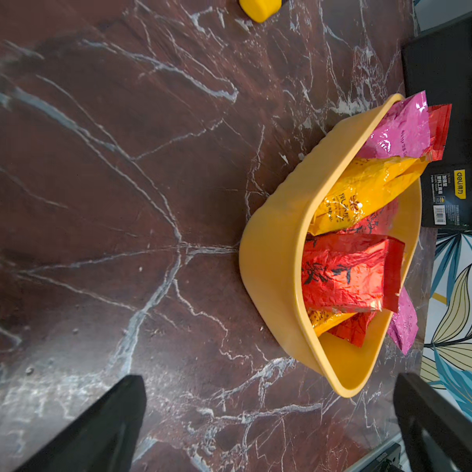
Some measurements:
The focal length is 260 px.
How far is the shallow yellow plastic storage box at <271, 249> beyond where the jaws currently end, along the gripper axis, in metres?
~0.075 meters.
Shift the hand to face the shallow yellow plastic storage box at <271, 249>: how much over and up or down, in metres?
Right by 0.001 meters, up by 0.009 meters.
